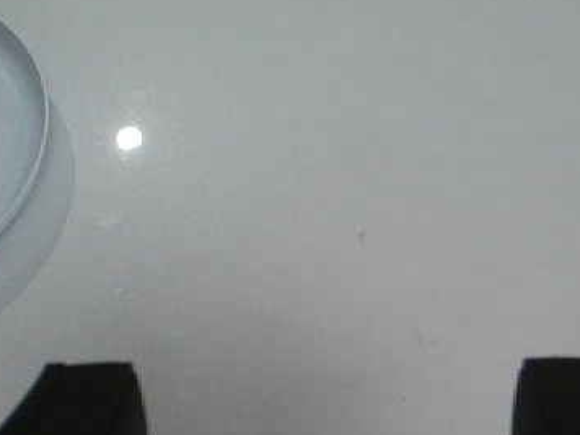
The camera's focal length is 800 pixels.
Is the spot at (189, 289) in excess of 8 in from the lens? yes
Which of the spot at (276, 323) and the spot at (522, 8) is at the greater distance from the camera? The spot at (522, 8) is further away.
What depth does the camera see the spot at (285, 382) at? Somewhere near 14.7 in.
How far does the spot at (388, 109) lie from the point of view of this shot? Close to 17.1 in.
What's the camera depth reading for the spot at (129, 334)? 15.2 in, roughly.
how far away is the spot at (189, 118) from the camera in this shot It's 17.1 in away.
